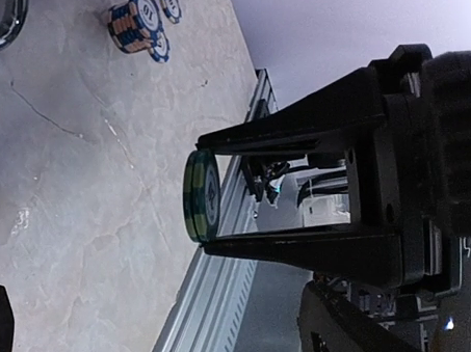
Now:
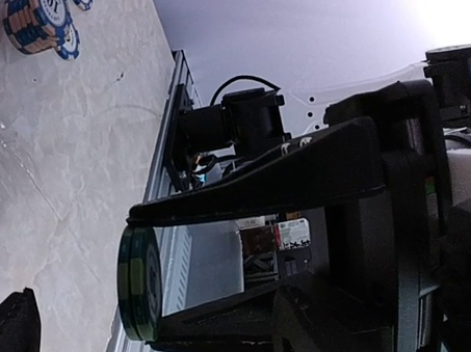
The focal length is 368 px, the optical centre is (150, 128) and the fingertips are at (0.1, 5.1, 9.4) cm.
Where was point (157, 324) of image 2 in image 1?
[212, 231]
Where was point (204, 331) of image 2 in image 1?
[247, 237]
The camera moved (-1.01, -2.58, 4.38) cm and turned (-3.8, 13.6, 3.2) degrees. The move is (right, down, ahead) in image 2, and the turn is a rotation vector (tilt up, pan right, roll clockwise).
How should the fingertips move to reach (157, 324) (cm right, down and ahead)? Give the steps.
In image 1: (212, 231)
Lens distortion: too large to triangulate
Depth by eye: about 10.5 cm
Right of the camera: about 0.2 cm
Down from the camera: about 6.2 cm
Offset = (right, down, depth) - fingertips = (0.2, 6.2, 10.5) - (0.1, 5.1, 9.4) = (0.1, 1.1, 1.1) cm
Would closing now pinch that exact spot? maybe
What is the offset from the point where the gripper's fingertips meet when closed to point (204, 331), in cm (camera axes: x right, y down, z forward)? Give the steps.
In image 1: (247, 237)
Lens distortion: too large to triangulate
Depth by eye: about 10.5 cm
Right of the camera: about 1.7 cm
Down from the camera: about 6.6 cm
Offset = (right, down, depth) - fingertips = (1.7, 6.6, 10.5) - (0.1, 5.1, 9.4) = (1.6, 1.5, 1.1) cm
Would closing now pinch that exact spot? no
